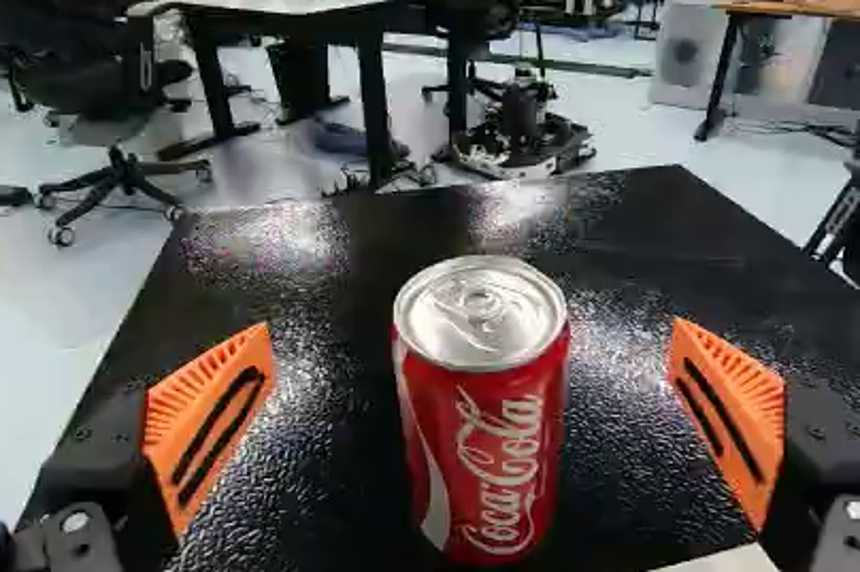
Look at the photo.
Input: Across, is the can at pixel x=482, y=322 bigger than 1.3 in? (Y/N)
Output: Y
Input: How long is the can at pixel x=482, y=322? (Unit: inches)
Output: Roughly 4.4 in.
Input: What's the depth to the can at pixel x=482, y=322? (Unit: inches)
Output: Looks like 6.1 in.
